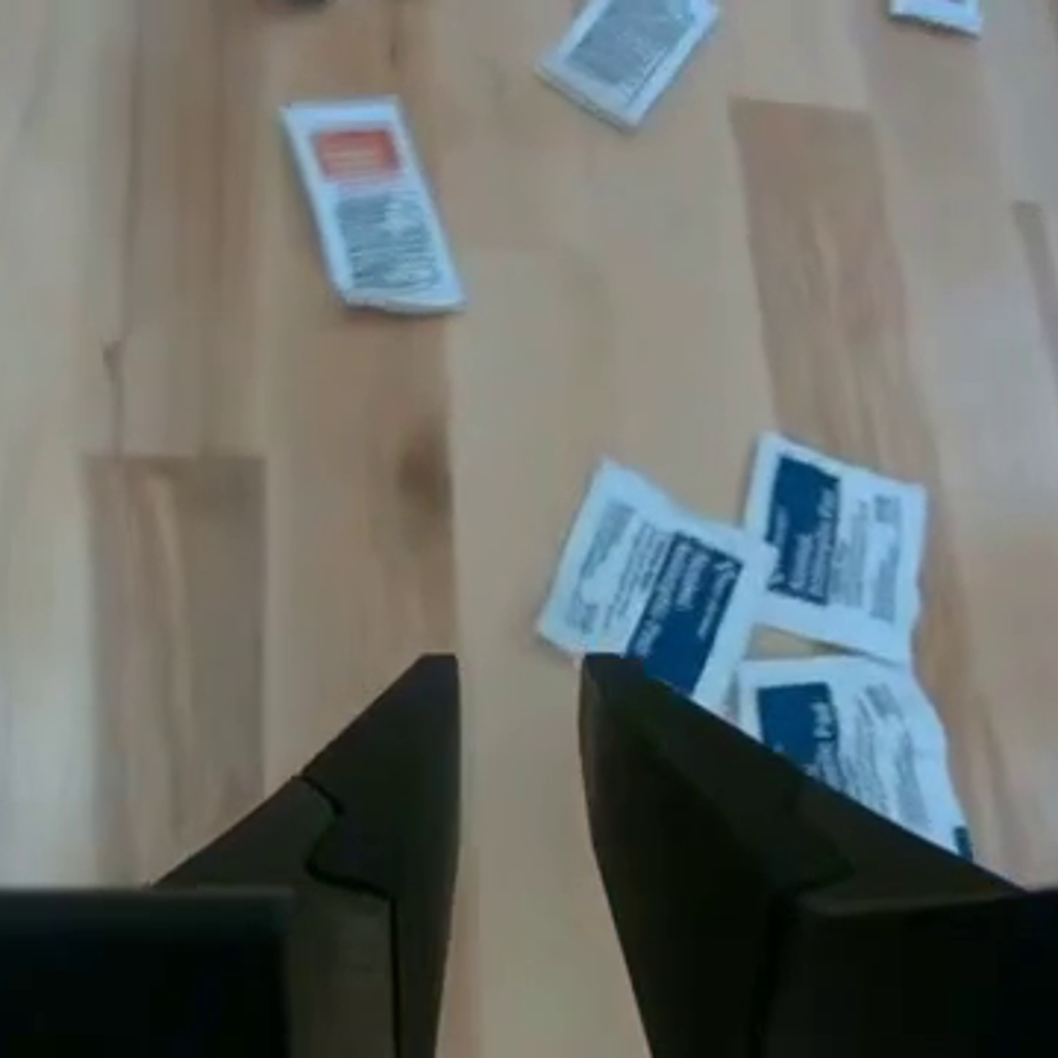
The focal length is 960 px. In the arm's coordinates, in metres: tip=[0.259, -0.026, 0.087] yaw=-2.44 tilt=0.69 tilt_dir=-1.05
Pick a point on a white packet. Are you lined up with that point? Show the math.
White packet: at (357, 160)
Where the gripper would land if lowered vertically: (419, 778)
Error right in the picture ≈ -0.017 m
Error up in the picture ≈ 0.152 m
Picture right, in the arm's axes = (cos(yaw), sin(yaw)) = (cos(-2.44), sin(-2.44)) = (-0.764, -0.645)
Picture up, in the arm's axes = (-sin(yaw), cos(yaw)) = (0.645, -0.764)
Move = error right · picture right + error up · picture up = -0.017 · (-0.764, -0.645) + 0.152 · (0.645, -0.764) = (0.111, -0.105) m
New position = tip + move = (0.259, -0.026) + (0.111, -0.105) = (0.370, -0.131) m
Length of the move = √(0.111² + (-0.105)²) = 0.153 m
Lined up (within 0.02 m)? 0.153 ≥ 0.02, so no
